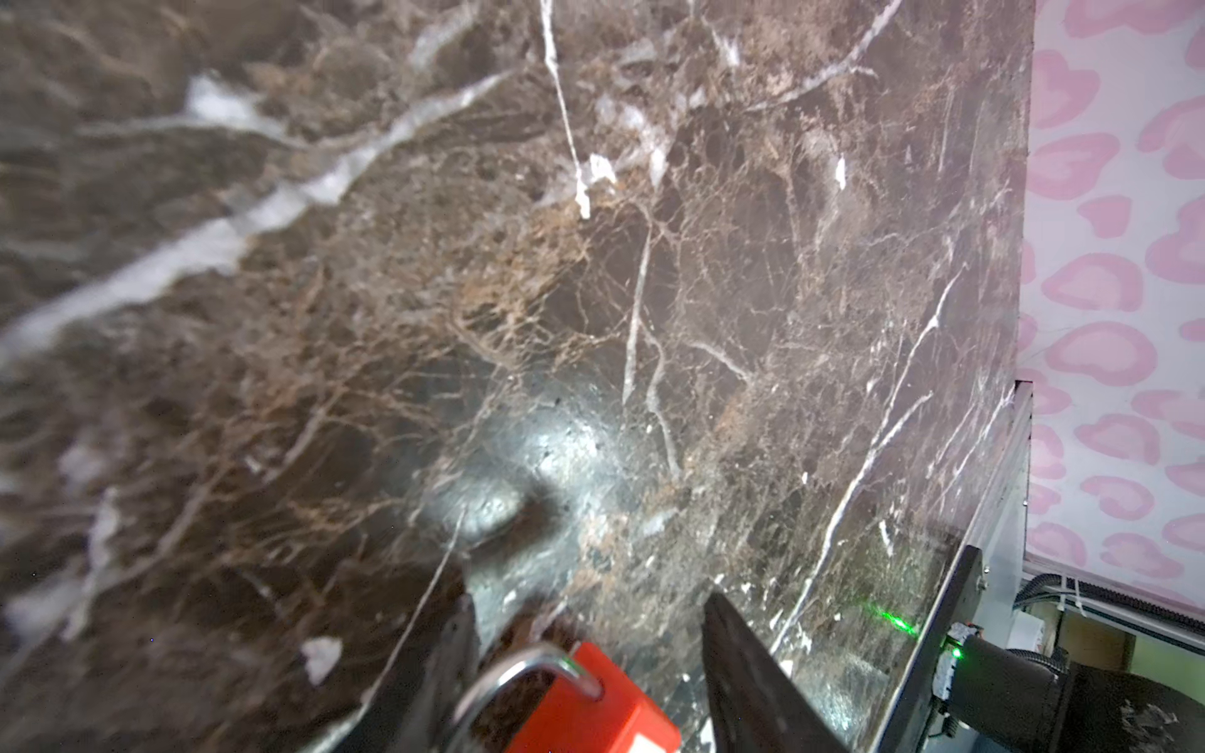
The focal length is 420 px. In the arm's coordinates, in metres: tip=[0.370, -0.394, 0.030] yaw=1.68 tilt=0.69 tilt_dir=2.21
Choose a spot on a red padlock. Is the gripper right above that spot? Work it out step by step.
Red padlock: pixel (587, 708)
Going straight down, the gripper lands at: (540, 578)
Gap right in the image: about 0.004 m
Gap up in the image: about -0.025 m
Image right, in the arm's axes = (cos(yaw), sin(yaw)) = (cos(1.68), sin(1.68)) = (-0.109, 0.994)
Image up, in the arm's axes = (-sin(yaw), cos(yaw)) = (-0.994, -0.109)
Move = gap right * image right + gap up * image up = 0.004 * (-0.109, 0.994) + (-0.025) * (-0.994, -0.109) = (0.024, 0.007) m
Goal = tip + move = (0.370, -0.394) + (0.024, 0.007) = (0.394, -0.387) m
Distance to move = sqrt(0.024^2 + 0.007^2) = 0.025 m
Lined up (within 0.02 m)? 0.025 >= 0.02, so no
